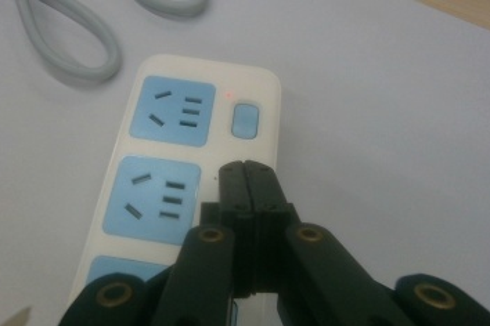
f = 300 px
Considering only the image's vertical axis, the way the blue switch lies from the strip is up.
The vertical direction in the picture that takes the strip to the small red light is up.
